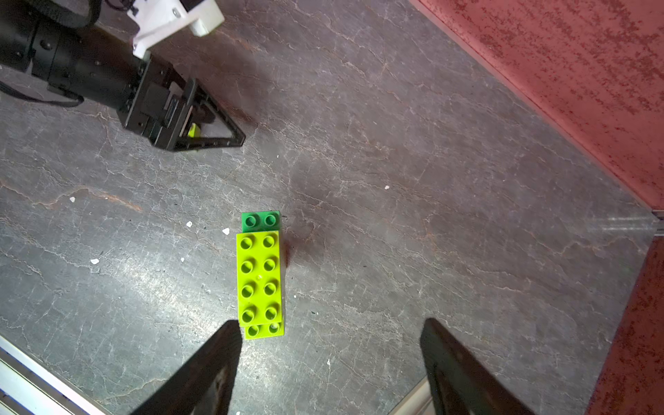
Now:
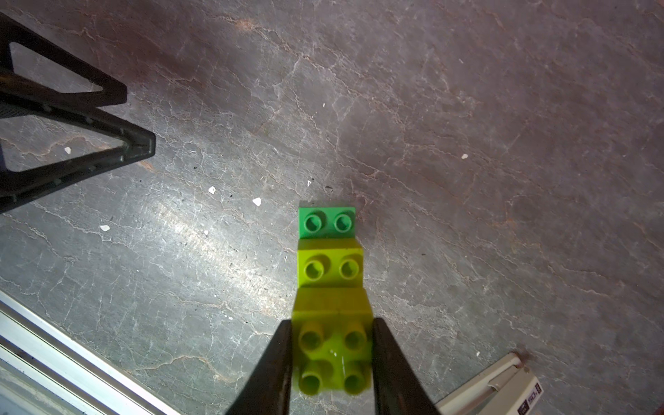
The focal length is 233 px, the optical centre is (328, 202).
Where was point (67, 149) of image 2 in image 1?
[72, 199]
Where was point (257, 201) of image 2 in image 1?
[226, 231]
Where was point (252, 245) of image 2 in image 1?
[221, 268]
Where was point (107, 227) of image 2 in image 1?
[96, 261]
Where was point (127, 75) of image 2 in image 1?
[128, 142]
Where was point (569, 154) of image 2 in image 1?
[464, 182]
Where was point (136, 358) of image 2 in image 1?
[108, 385]
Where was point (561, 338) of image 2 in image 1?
[491, 332]
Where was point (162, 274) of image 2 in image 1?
[141, 299]
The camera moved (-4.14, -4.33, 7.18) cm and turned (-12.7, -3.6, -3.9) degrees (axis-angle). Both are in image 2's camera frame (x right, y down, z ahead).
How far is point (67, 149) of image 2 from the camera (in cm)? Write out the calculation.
Match in image 1: (72, 199)
Lens distortion: small
With the camera's turn undone = (72, 199) rotated by (12.7, 3.6, 3.9) degrees = (97, 132)
Shift in x = 97 − 67 = 30 px
Pixels from centre = 97 − 328 = -231 px
Depth = (focal length × move right − pixels from centre × move ahead) ÷ shift = (233 × (-4.14) − (-231) × 7.18) ÷ 30 = (-964.62 − (-1658.58)) ÷ 30 = 693.96 ÷ 30 = 23.1 cm
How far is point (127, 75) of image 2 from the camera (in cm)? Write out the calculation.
Match in image 1: (128, 142)
Lens distortion: small, but non-square pixels can throw off triangulation
Depth by eye ≈ 23.3 cm
